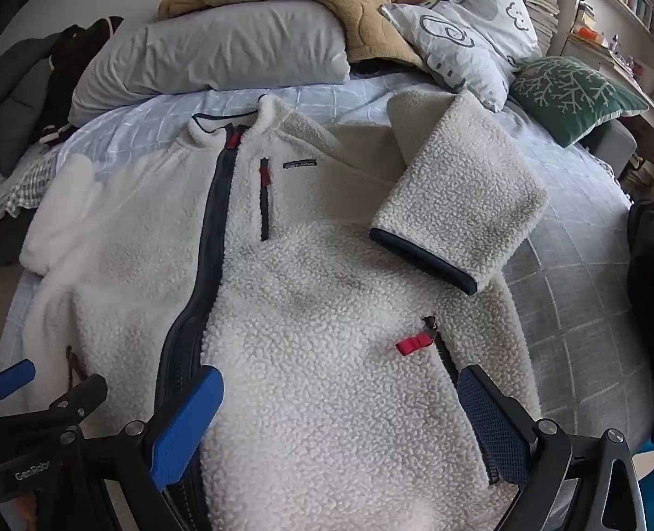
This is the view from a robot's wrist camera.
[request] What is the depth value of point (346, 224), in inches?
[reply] 11.2 in
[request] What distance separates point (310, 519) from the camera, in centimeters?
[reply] 13.0 cm
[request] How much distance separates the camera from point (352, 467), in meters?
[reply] 0.157 m
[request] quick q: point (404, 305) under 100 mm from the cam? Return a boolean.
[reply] False
